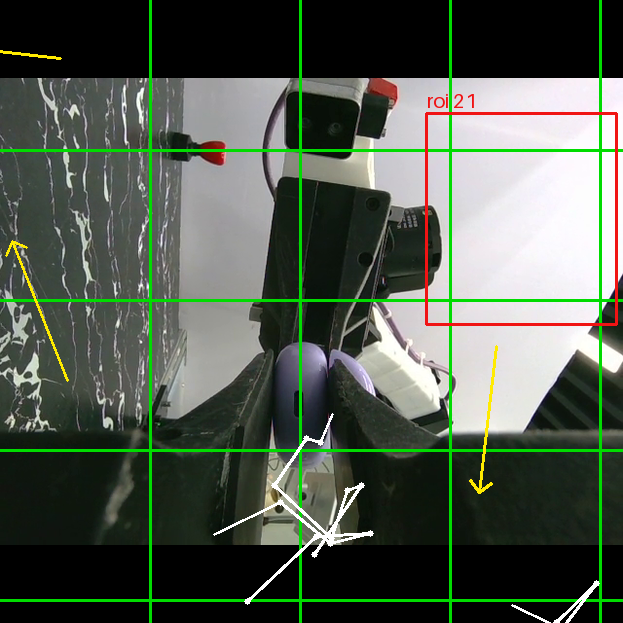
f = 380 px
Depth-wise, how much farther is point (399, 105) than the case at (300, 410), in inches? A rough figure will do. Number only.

22

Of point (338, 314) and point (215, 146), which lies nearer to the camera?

point (338, 314)

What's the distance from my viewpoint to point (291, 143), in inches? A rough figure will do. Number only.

9

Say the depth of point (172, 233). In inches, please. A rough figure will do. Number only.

25

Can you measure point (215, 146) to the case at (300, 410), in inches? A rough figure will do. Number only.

22

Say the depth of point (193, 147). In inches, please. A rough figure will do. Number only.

23

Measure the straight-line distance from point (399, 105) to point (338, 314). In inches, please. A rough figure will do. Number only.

25

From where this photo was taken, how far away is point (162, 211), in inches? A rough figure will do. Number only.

21

